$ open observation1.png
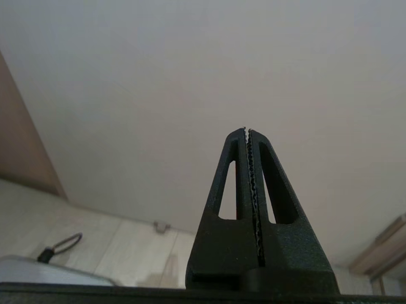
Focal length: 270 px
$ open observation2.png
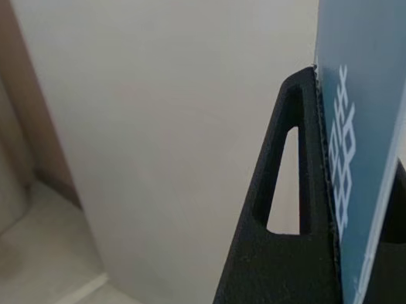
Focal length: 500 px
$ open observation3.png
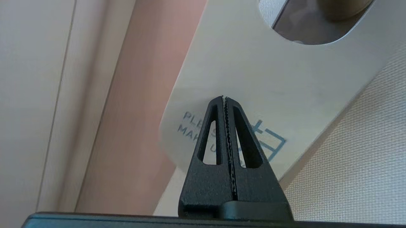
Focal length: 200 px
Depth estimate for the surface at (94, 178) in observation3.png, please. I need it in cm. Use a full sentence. Measured from the camera, the surface at (94, 178) in observation3.png is 57.1 centimeters away.
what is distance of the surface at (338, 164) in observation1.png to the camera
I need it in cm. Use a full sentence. The distance from the camera to the surface at (338, 164) in observation1.png comes out to 53.9 centimeters.
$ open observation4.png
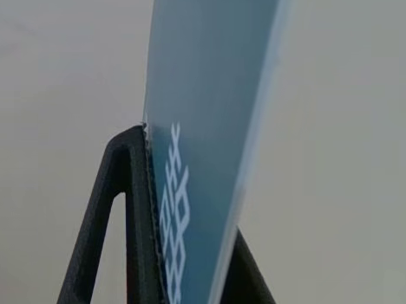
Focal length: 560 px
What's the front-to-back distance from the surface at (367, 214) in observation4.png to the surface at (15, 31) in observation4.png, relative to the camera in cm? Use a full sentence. Depth-wise, the surface at (15, 31) in observation4.png exceeds the surface at (367, 214) in observation4.png by 5.7 centimeters.
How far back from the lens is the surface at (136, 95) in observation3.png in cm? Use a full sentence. The estimated depth of the surface at (136, 95) in observation3.png from the camera is 41.5 centimeters.
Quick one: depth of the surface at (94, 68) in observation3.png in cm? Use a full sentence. The depth of the surface at (94, 68) in observation3.png is 43.7 centimeters.
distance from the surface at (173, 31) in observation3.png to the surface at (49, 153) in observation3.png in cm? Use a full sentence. The 3D distance between the surface at (173, 31) in observation3.png and the surface at (49, 153) in observation3.png comes to 40.1 centimeters.
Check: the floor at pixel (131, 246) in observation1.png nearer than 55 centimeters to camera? Nope
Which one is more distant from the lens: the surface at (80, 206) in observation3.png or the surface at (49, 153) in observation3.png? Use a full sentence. Seen from the camera, of the surface at (80, 206) in observation3.png and the surface at (49, 153) in observation3.png the further one is the surface at (80, 206) in observation3.png.
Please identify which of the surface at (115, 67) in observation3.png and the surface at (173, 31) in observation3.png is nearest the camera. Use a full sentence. Comparing how far the surface at (115, 67) in observation3.png and the surface at (173, 31) in observation3.png are from the camera, the nearer is the surface at (173, 31) in observation3.png.
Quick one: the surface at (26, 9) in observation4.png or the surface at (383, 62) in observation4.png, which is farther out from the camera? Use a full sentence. Between the surface at (383, 62) in observation4.png and the surface at (26, 9) in observation4.png, the greater distance from the camera belongs to the surface at (26, 9) in observation4.png.
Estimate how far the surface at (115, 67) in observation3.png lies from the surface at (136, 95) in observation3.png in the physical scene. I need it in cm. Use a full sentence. The surface at (115, 67) in observation3.png lies at a distance from the surface at (136, 95) in observation3.png of about 14.2 centimeters.
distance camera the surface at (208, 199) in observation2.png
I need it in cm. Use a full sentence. In camera coordinates, the surface at (208, 199) in observation2.png has a depth of 62.6 centimeters.
